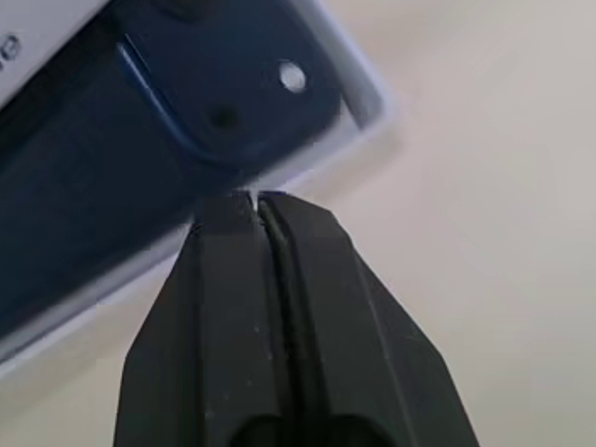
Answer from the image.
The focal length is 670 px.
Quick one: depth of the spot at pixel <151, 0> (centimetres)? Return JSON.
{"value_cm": 14.0}
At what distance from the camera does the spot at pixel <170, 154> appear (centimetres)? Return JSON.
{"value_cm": 14.2}
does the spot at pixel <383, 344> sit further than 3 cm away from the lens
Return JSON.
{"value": true}
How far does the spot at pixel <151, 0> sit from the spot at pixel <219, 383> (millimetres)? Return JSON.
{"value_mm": 105}
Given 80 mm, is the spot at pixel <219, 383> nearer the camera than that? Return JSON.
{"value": true}
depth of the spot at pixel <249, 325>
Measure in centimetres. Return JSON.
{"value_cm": 6.6}
